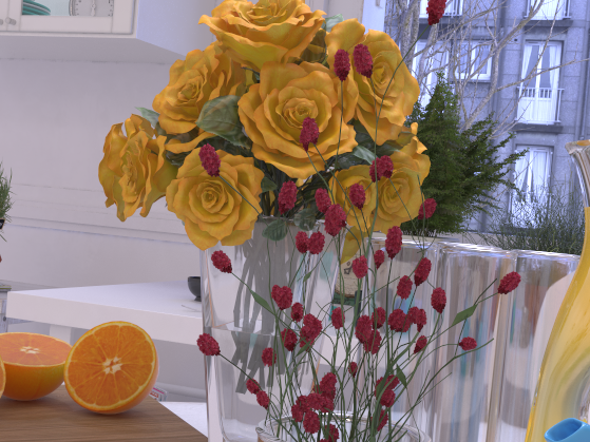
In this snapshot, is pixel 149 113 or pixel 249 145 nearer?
pixel 249 145

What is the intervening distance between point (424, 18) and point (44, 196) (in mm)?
3607

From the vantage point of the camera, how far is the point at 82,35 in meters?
2.58

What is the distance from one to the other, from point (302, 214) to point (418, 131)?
1.51 metres

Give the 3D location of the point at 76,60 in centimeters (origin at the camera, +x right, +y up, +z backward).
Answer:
(-69, 51, -306)

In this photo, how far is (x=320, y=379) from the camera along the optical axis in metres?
2.69

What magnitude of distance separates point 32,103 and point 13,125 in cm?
10

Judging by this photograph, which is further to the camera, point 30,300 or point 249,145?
point 30,300

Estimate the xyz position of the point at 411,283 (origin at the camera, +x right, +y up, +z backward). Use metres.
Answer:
(0.05, -0.03, -0.41)

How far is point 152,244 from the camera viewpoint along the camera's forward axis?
293 centimetres

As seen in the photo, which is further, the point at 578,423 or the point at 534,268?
the point at 534,268

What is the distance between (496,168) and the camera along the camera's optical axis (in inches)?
79.4

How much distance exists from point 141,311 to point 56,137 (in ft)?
4.92

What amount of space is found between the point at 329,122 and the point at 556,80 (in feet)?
17.8

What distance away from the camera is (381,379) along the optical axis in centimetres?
40

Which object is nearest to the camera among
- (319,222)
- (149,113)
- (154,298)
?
(319,222)

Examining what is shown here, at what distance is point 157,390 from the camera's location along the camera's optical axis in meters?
2.51

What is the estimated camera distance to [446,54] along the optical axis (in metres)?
5.99

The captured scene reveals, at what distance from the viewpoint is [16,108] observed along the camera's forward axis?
3.16 m

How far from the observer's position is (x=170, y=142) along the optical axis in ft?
2.00

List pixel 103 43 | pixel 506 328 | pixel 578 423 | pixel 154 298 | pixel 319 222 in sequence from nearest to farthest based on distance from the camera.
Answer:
pixel 578 423 < pixel 506 328 < pixel 319 222 < pixel 154 298 < pixel 103 43

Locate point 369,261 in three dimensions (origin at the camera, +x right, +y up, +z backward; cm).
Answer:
(5, -2, -58)

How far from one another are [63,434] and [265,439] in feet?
1.14
